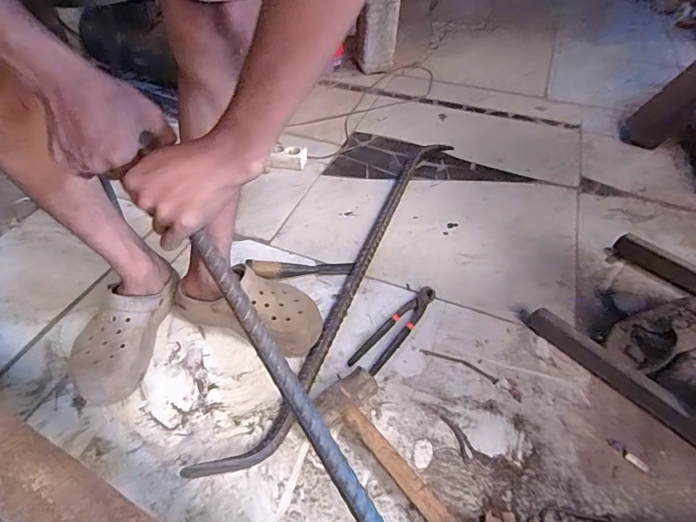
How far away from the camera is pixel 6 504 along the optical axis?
41.1 cm

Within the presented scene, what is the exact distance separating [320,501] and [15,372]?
1.781 feet

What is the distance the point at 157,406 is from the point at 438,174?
86.0 centimetres

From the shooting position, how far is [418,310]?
0.80 meters

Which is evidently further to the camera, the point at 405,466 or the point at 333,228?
the point at 333,228

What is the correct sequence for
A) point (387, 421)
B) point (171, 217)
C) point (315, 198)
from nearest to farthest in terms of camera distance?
point (171, 217), point (387, 421), point (315, 198)

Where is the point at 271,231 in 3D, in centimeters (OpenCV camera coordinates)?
(-17.8, -6.6, 94.1)

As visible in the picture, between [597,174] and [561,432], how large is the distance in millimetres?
784

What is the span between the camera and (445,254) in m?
0.93

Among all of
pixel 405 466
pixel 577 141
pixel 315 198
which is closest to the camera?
pixel 405 466

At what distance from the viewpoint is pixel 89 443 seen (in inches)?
23.00

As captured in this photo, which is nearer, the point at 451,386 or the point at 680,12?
the point at 451,386

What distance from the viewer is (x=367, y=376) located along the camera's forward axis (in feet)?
2.14

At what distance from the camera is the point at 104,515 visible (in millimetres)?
421

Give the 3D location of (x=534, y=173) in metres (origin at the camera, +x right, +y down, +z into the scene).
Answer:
(0.487, -0.234, 1.193)

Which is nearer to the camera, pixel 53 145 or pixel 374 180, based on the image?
pixel 53 145

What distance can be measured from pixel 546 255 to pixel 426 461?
0.56 metres

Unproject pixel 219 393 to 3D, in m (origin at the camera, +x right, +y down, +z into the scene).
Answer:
(-0.209, 0.214, 0.659)

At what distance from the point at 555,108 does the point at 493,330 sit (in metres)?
0.96

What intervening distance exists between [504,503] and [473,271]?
17.04 inches

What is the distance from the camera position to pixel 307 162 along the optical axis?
1145 millimetres

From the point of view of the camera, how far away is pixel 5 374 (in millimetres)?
639

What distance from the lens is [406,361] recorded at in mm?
733
